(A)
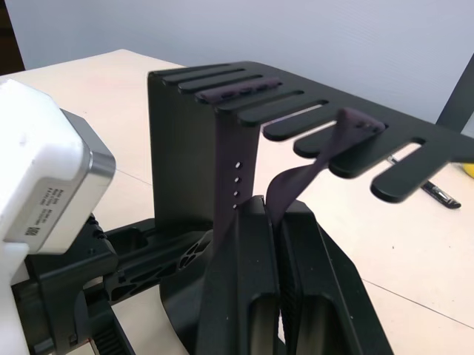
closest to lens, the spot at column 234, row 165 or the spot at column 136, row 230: The spot at column 234, row 165.
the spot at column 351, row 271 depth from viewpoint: 6.5 centimetres.
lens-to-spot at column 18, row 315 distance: 9.4 centimetres.
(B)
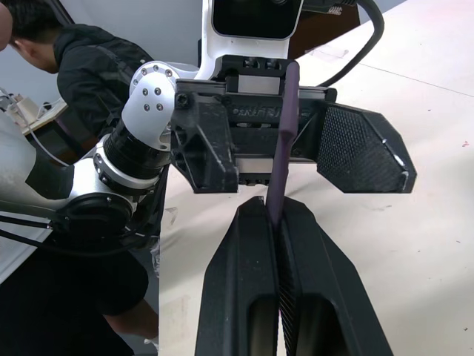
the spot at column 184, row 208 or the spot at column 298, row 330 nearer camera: The spot at column 298, row 330.
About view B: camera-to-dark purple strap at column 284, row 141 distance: 7.7 centimetres.
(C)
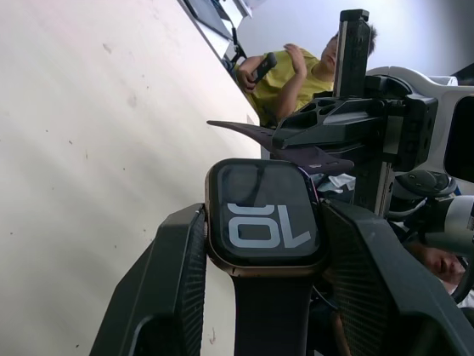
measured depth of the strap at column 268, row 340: 9.2 centimetres.
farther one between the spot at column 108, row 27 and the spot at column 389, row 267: The spot at column 108, row 27.
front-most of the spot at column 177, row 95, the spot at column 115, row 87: The spot at column 115, row 87.
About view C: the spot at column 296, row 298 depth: 9.2 centimetres.
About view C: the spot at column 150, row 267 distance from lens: 6.7 centimetres.
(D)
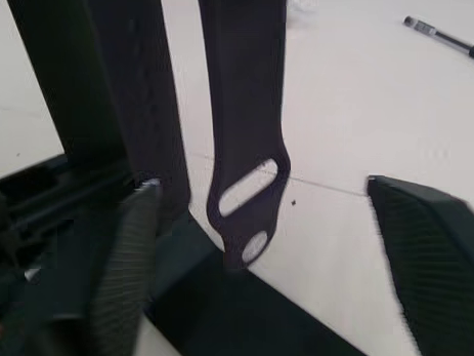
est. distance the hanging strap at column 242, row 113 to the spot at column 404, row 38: 37.2 centimetres.
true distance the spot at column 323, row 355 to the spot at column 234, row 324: 4.1 centimetres.
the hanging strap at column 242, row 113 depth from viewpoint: 8.5 centimetres.
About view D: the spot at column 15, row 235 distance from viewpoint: 11.6 centimetres.
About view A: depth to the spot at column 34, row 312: 9.9 centimetres.
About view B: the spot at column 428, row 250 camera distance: 20.8 centimetres.
